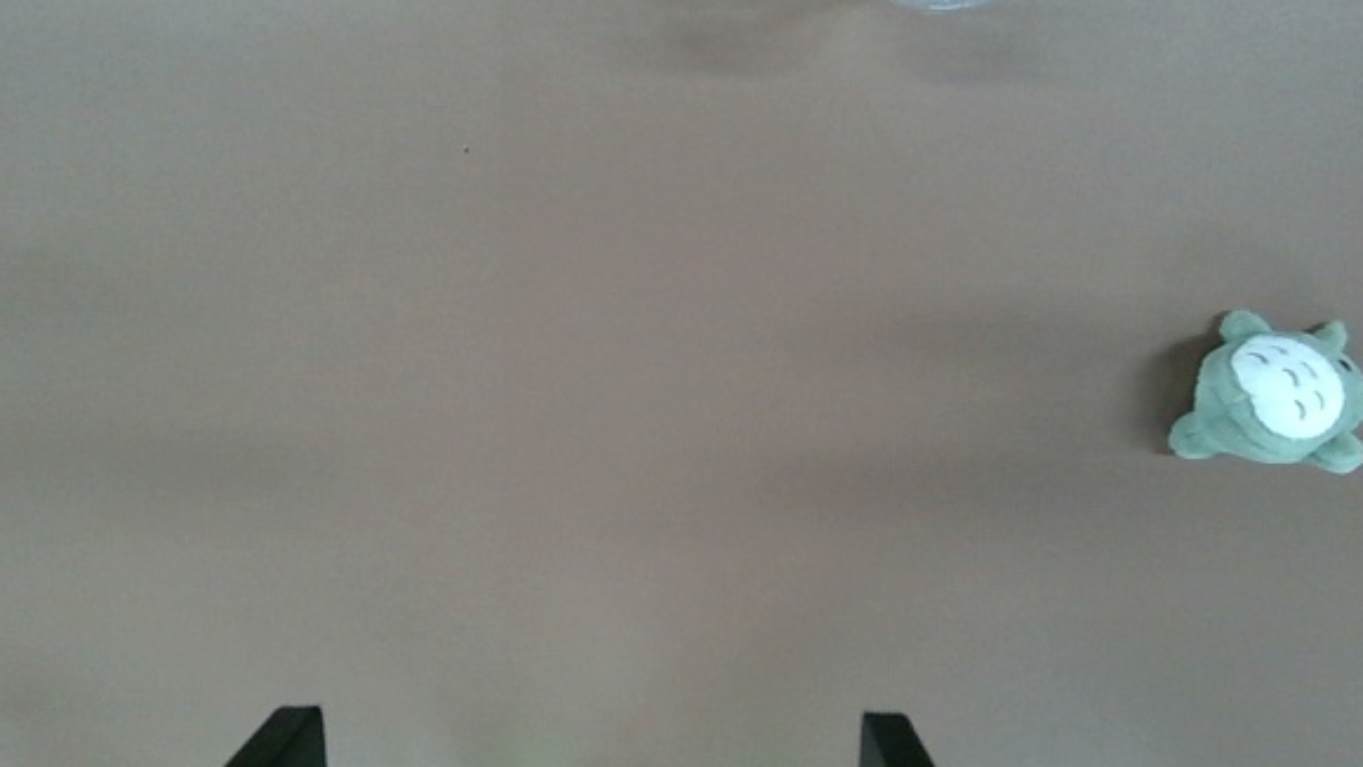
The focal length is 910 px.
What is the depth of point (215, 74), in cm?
49.5
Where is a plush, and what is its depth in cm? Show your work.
Location: (1281, 398)
Edge pixels: (1269, 461), (1282, 333)
Apparent size = √((1282 − 1269)² + (461 − 333)²) = 129 px
Physical size ≈ 7.5 cm
Distance from the camera = focal length × physical size ÷ apparent size = 910 × 7.5 ÷ 129 = 52.9 cm
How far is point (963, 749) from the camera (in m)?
0.66
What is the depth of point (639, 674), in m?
0.64
